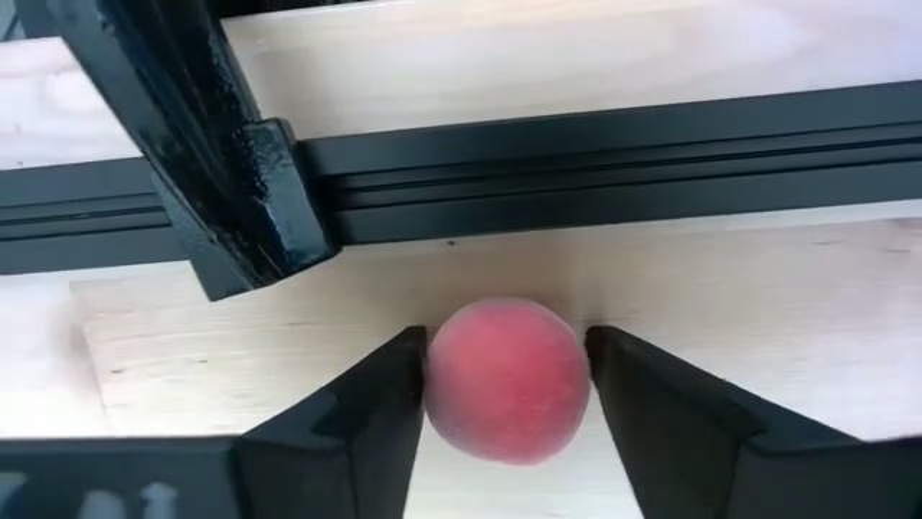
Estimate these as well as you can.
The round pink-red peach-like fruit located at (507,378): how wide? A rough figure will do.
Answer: About 33 millimetres
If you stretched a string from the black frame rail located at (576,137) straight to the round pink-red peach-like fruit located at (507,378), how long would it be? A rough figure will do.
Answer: About 48 millimetres
